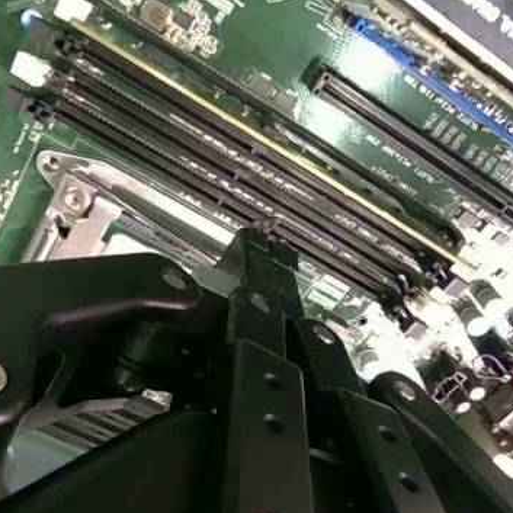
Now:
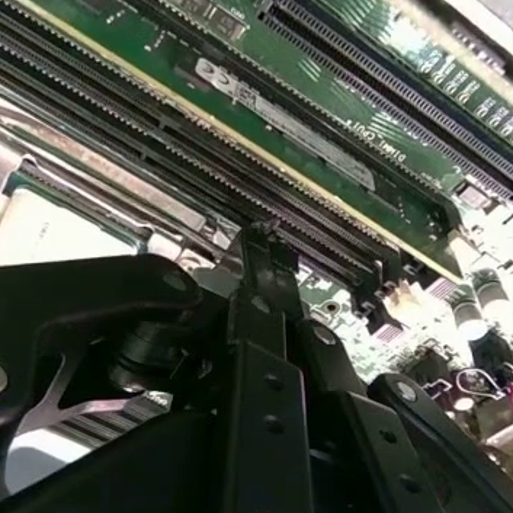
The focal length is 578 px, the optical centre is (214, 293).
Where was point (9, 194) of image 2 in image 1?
[106, 240]
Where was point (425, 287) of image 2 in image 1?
[443, 288]
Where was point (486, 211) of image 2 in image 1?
[478, 230]
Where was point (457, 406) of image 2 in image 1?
[471, 396]
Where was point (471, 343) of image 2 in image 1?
[477, 340]
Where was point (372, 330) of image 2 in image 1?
[405, 328]
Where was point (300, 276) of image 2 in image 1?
[337, 294]
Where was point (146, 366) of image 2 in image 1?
on the gripper
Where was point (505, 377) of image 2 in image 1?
[508, 362]
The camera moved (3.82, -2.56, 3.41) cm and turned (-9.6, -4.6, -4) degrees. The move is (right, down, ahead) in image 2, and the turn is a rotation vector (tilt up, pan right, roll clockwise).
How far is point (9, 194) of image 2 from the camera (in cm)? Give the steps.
Same point in image 1: (106, 240)
Lens distortion: small
Corrected for the turn = (106, 240) rotated by (9.6, 4.6, 4) degrees = (158, 135)
Disparity in x = 158 - 9 = 149 px
Pixels from centre = 158 - 214 = -56 px
Depth = (focal length * move right - pixels from centre * move ahead) / disparity = (578 * 3.82 - (-56) * 3.41) / 149 = (2207.96 - (-190.96)) / 149 = 2398.92 / 149 = 16.1 cm
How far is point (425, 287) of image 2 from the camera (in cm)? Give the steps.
Same point in image 1: (443, 288)
Lens distortion: small
Corrected for the turn = (443, 288) rotated by (9.6, 4.6, 4) degrees = (505, 207)
Disparity in x = 505 - 425 = 80 px
Pixels from centre = 505 - 214 = 291 px
Depth = (focal length * move right - pixels from centre * move ahead) / disparity = (578 * 3.82 - 291 * 3.41) / 80 = (2207.96 - 992.31) / 80 = 1215.65 / 80 = 15.2 cm
